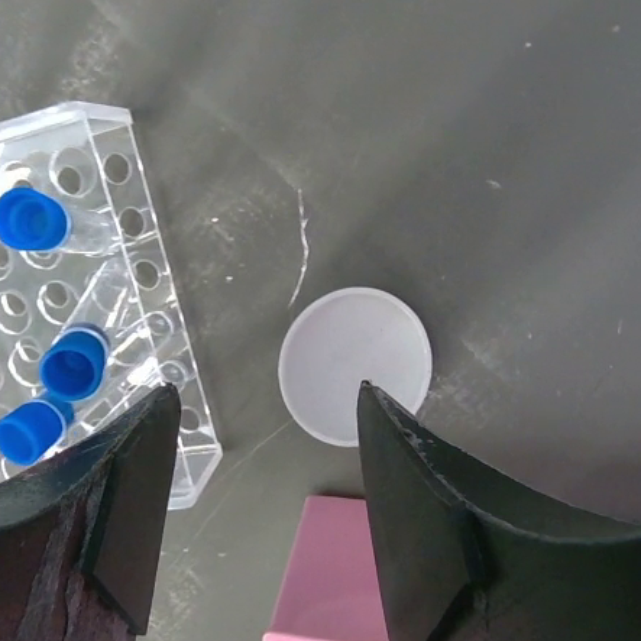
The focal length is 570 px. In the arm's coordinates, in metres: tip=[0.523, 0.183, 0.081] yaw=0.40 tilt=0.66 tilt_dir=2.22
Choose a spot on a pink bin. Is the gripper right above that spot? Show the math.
Pink bin: at (329, 620)
Going straight down, the gripper lands at: (288, 359)
Gap right in the image ≈ 0.019 m
Gap up in the image ≈ -0.061 m
Image right, in the arm's axes = (cos(yaw), sin(yaw)) = (cos(0.40), sin(0.40)) = (0.921, 0.389)
Image up, in the arm's axes = (-sin(yaw), cos(yaw)) = (-0.389, 0.921)
Move = gap right × image right + gap up × image up = 0.019 × (0.921, 0.389) + (-0.061) × (-0.389, 0.921) = (0.041, -0.049) m
Target = tip + move = (0.523, 0.183) + (0.041, -0.049) = (0.564, 0.134) m
Distance to move = √(0.041² + (-0.049)²) = 0.064 m
Lined up (within 0.02 m)? 0.064 ≥ 0.02, so no
